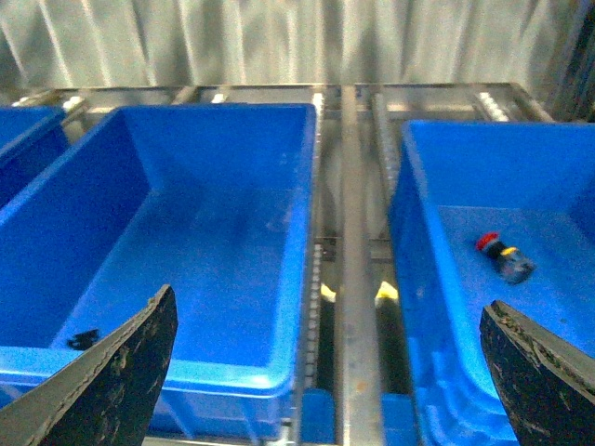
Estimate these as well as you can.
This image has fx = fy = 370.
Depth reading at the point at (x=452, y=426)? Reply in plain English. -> Around 13 inches.
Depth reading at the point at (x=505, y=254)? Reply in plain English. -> Around 22 inches.
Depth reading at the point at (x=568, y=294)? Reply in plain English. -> Around 21 inches.
